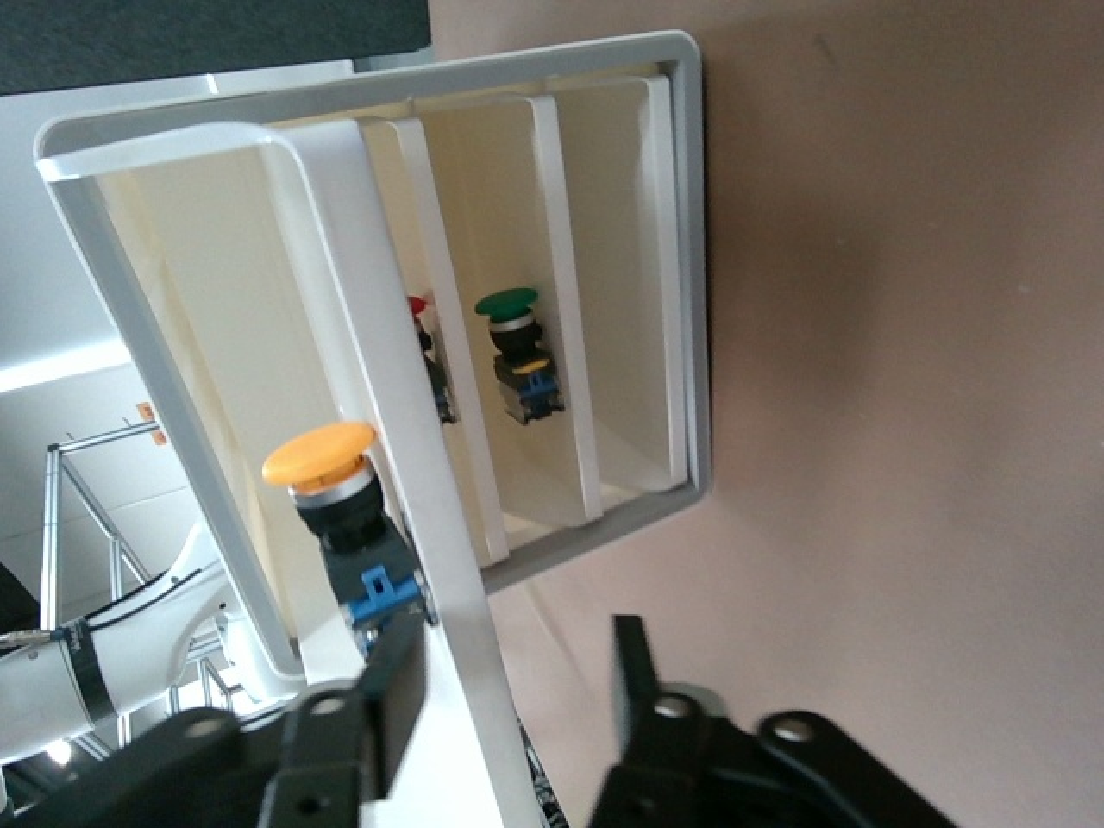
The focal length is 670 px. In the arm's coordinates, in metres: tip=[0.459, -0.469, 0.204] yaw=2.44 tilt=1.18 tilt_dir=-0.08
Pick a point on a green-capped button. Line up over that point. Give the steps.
Green-capped button: pixel (511, 345)
Where the gripper would land: (1039, 423)
Error right in the picture ≈ -0.233 m
Error up in the picture ≈ -0.059 m, after correcting for the viewing angle (in raw pixels, the point is above the landing spot)
Picture right, in the arm's axes = (cos(yaw), sin(yaw)) = (cos(2.44), sin(2.44)) = (-0.764, 0.645)
Picture up, in the arm's axes = (-sin(yaw), cos(yaw)) = (-0.645, -0.764)
Move = error right * picture right + error up * picture up = -0.233 * (-0.764, 0.645) + (-0.059) * (-0.645, -0.764) = (0.216, -0.105) m
New position = tip + move = (0.459, -0.469) + (0.216, -0.105) = (0.675, -0.574) m
Length of the move = sqrt(0.216^2 + (-0.105)^2) = 0.240 m
Lined up to begin with (within 0.02 m)? 0.240 >= 0.02, so no
